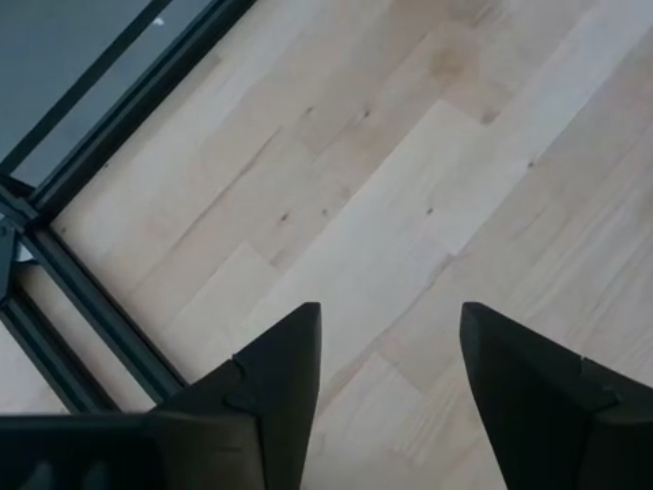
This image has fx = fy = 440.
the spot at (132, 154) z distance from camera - 41.7 cm
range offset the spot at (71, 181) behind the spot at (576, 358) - 34.3 cm
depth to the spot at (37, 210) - 41.4 cm
